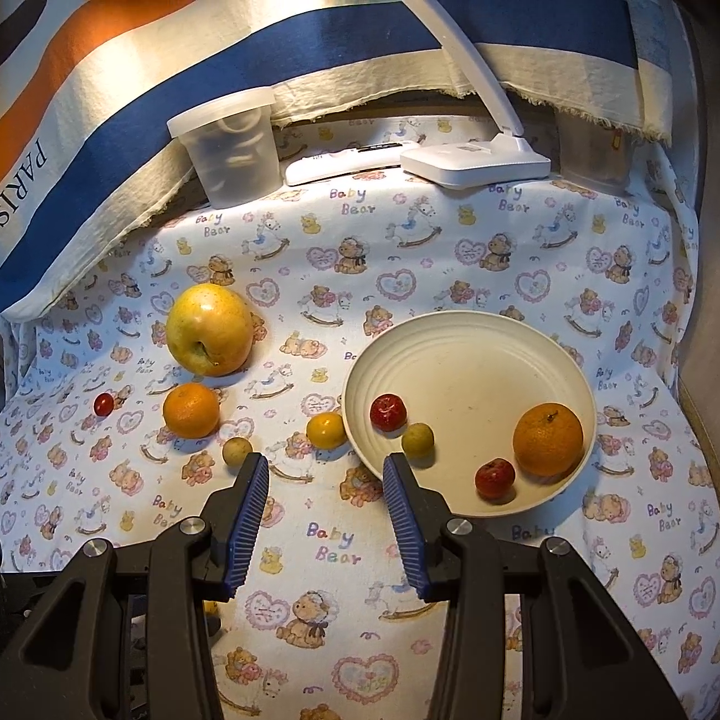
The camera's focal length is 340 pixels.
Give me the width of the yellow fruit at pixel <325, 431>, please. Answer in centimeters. 2.8 centimeters.
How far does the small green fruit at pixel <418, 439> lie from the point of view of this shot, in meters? 0.213 meters.
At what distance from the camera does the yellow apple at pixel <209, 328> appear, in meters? 0.284 meters.
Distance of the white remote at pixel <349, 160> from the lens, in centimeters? 27.5 centimeters.
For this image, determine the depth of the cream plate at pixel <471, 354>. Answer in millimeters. 280 millimeters.
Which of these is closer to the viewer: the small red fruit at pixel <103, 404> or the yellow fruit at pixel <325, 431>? The yellow fruit.
